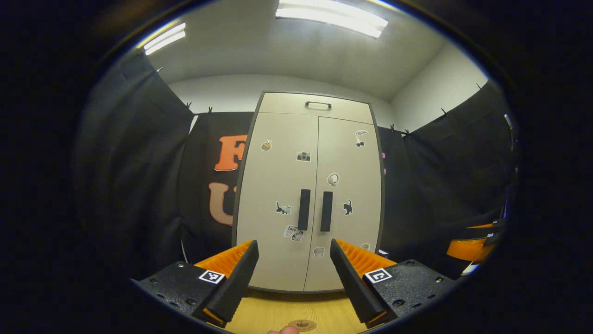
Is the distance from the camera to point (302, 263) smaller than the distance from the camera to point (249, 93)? Yes.
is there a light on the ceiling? yes, there is
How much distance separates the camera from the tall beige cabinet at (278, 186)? 47.6 centimeters.
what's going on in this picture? a gripper with orange and black fingers is facing a closed, sticker-dotted beige cabinet, with black curtains hung around the room.
